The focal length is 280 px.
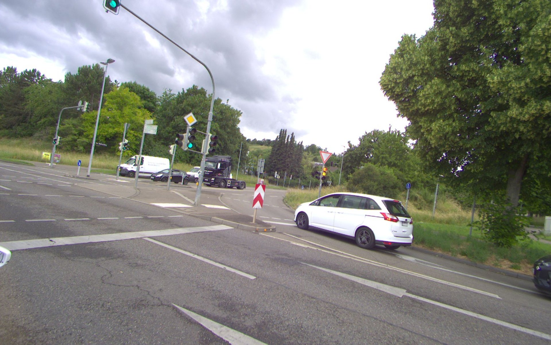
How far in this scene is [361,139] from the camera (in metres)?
47.6

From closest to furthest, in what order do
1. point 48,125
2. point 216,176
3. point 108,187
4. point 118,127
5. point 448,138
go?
point 448,138
point 108,187
point 216,176
point 118,127
point 48,125

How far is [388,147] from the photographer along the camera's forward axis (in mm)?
34950

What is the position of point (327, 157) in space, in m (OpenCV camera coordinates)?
(3.22, -1.37, 17.88)

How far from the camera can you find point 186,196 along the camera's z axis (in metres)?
16.2

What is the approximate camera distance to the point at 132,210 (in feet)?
29.8

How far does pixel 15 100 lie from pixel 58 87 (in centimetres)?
1395

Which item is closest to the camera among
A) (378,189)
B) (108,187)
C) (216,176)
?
(108,187)

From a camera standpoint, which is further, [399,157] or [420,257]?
[399,157]

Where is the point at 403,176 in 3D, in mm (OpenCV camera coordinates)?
(14042, -362, 31378)

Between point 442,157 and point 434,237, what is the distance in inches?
124

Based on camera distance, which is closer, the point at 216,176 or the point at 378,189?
the point at 378,189

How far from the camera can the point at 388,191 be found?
2596 cm

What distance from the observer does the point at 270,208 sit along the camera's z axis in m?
18.2

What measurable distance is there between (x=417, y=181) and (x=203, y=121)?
132ft

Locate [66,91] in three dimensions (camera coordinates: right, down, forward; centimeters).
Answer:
(-3604, -1455, 4854)

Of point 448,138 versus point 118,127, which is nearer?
point 448,138

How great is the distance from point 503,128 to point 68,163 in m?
40.5

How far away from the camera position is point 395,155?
33967 mm

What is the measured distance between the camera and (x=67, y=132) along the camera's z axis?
46167 millimetres

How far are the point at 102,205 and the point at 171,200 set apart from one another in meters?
4.17

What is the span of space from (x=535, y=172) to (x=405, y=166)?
84.8 ft

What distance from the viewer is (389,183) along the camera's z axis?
2609 cm
